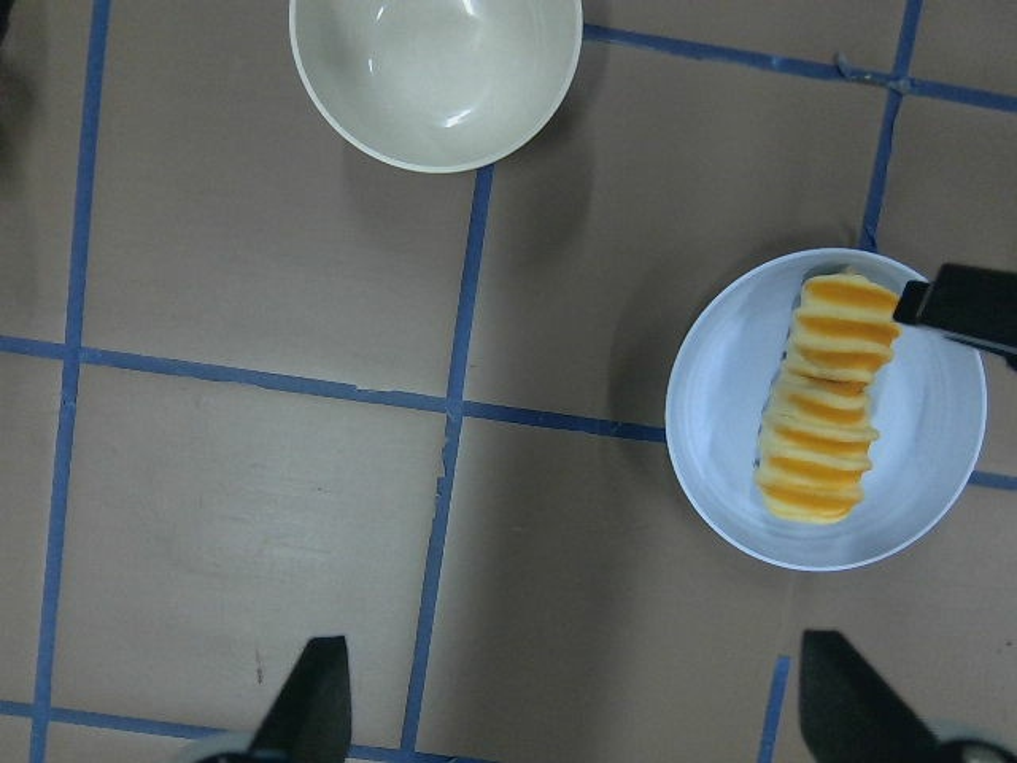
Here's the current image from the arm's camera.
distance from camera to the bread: 43.5 centimetres
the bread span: 15.1 centimetres
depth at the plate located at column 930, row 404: 47.4 centimetres
